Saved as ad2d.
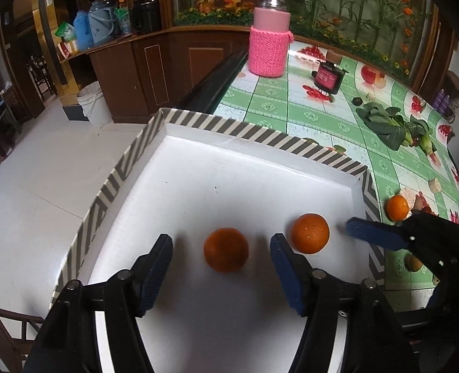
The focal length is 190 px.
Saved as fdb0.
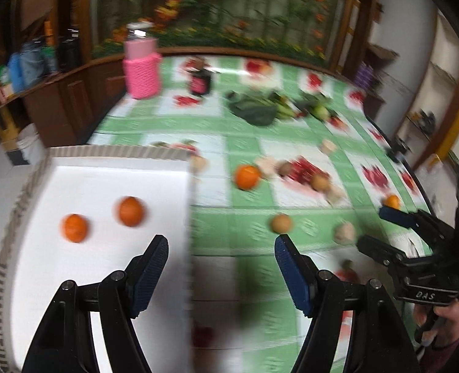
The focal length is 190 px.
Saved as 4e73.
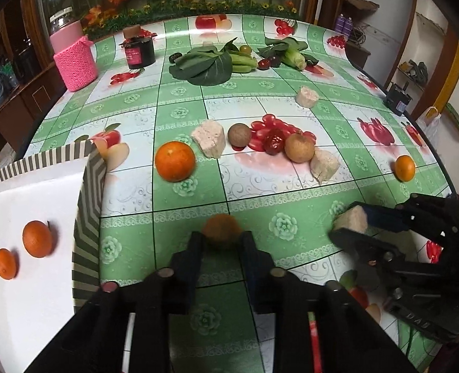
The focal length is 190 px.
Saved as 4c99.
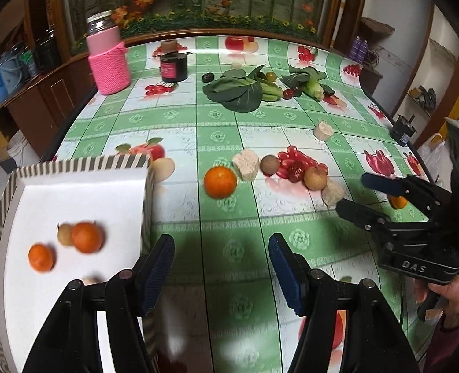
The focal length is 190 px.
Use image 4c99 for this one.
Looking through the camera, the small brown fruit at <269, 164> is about 21 cm away.
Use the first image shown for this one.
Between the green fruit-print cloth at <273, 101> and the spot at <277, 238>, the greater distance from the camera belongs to the green fruit-print cloth at <273, 101>.
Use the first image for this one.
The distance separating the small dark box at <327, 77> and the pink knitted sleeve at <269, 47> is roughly 13 cm.
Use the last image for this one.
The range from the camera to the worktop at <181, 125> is 26 cm.
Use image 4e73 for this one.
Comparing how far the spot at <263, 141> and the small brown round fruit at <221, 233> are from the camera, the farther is the spot at <263, 141>.
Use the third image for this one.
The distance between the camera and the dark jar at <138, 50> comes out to 25 cm.
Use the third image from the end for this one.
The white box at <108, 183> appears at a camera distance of 21 cm.
